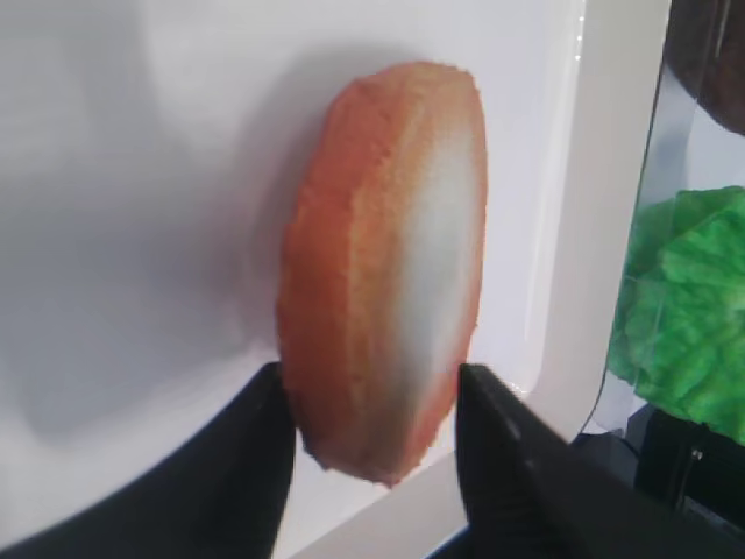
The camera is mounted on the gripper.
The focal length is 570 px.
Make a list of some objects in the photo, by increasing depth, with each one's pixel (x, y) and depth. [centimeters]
white tray: [154, 153]; 11.8 cm
brown round object: [704, 49]; 18.8 cm
green lettuce: [678, 337]; 24.6 cm

